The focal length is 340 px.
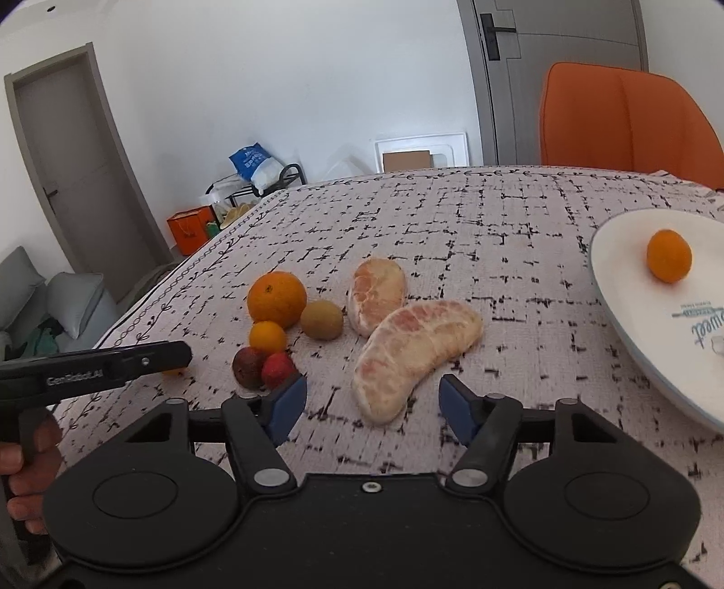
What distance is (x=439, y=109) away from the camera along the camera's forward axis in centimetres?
140.6

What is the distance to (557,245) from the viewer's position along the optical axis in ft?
0.782

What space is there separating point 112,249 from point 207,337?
2.574 meters

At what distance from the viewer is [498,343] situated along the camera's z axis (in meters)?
0.182

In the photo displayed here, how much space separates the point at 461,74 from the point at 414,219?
138.8 cm

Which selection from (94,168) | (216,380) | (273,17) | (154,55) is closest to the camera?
(216,380)

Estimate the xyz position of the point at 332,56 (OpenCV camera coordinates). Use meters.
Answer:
(-0.192, -1.213, 1.368)

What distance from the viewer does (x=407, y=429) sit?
6.07 inches

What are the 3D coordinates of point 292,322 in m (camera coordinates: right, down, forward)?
(-0.055, 0.016, 0.229)

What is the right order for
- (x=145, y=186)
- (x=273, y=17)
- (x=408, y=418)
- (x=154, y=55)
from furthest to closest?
(x=145, y=186) → (x=154, y=55) → (x=273, y=17) → (x=408, y=418)

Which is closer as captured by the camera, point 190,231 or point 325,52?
point 325,52

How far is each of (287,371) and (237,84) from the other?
6.682 feet

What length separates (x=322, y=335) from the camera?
0.211 meters

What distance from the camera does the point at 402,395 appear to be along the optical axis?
16.2 centimetres

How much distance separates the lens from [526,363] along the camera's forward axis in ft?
0.544

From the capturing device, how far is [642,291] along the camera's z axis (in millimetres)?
170

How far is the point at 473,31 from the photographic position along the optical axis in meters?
1.097

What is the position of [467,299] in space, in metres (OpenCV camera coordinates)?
(0.064, 0.000, 0.219)

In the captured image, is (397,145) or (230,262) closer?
(230,262)

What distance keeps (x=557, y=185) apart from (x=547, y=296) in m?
0.197

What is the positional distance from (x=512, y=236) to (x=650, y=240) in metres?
0.116

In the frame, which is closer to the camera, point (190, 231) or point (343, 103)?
point (343, 103)

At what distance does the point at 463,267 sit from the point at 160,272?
2.732 metres
